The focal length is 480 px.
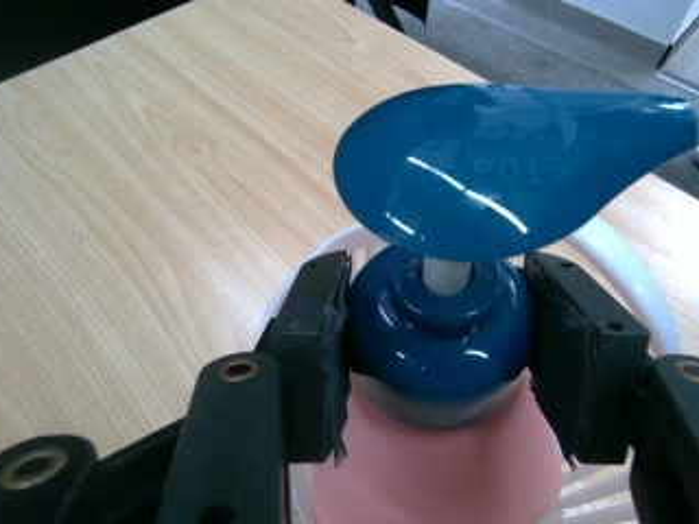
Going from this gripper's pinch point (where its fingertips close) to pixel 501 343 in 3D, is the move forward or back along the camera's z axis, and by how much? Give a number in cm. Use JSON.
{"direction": "back", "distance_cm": 3.1}

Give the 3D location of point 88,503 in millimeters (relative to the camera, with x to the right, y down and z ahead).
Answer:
(-29, 27, 56)

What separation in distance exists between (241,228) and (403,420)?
22.5 cm

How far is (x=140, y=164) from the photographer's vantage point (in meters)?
0.329

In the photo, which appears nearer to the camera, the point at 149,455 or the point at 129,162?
the point at 149,455

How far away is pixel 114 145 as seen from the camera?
0.341 m

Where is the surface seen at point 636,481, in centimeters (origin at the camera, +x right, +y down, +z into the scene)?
(4.2, 3.2, 6.6)

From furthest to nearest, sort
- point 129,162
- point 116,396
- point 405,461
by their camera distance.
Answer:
1. point 129,162
2. point 116,396
3. point 405,461

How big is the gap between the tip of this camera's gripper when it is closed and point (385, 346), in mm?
32

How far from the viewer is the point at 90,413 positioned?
23.8cm

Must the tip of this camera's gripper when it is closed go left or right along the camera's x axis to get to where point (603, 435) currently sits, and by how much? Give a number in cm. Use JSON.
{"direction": "right", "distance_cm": 2.1}

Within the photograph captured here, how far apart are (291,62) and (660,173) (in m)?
1.091

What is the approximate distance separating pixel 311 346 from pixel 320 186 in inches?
9.69

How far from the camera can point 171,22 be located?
1.384ft

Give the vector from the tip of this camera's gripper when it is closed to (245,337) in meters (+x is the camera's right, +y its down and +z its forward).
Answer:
(-0.073, 0.033, 0.144)

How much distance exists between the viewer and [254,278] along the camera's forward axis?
10.82 inches

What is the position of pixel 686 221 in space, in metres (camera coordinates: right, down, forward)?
(0.213, -0.026, 0.279)

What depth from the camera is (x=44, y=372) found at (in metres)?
0.252

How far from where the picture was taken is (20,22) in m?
1.004

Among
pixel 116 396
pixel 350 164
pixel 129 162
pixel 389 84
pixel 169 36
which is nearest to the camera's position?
pixel 350 164

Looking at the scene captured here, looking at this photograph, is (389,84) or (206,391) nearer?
(206,391)

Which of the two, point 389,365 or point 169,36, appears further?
point 169,36

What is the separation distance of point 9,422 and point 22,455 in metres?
0.224

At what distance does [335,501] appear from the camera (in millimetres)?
98

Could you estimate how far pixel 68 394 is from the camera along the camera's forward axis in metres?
0.245

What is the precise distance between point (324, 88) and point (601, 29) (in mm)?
1366

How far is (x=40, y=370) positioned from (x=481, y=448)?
0.797 ft
